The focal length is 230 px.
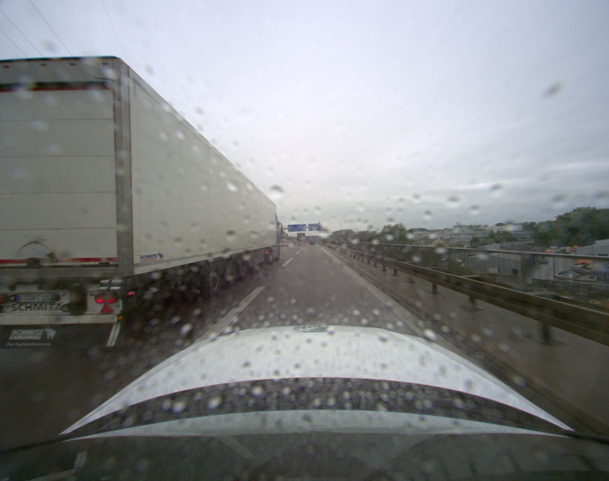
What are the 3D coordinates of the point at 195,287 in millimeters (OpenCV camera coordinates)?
(-2397, 1010, 4826)

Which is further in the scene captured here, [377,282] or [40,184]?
[377,282]

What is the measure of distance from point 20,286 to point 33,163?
108cm

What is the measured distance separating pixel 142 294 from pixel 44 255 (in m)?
1.14

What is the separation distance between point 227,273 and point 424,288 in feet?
18.4

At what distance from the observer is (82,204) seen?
2.43 m

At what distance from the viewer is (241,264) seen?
788 centimetres

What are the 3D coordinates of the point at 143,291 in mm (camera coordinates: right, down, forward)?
(-2144, 671, 2949)

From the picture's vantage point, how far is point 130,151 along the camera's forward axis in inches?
123

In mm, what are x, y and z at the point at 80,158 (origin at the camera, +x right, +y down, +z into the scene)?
(-2397, -840, 2394)

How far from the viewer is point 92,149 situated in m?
2.57

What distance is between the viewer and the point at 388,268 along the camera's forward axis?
30.8ft

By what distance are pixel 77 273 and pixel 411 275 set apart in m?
7.33

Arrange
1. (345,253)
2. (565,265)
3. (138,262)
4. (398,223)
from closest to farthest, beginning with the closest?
(138,262), (565,265), (345,253), (398,223)

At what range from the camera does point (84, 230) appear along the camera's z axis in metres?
2.41

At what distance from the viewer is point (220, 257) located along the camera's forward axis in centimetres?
637

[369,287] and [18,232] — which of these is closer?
[18,232]

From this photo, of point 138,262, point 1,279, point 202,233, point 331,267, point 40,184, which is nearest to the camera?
point 1,279

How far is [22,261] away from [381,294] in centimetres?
597

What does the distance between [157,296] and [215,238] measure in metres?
2.82

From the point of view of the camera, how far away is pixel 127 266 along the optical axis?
305cm

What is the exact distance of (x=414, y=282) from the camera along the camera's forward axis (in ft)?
21.3

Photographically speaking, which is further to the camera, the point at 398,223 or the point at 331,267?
the point at 398,223
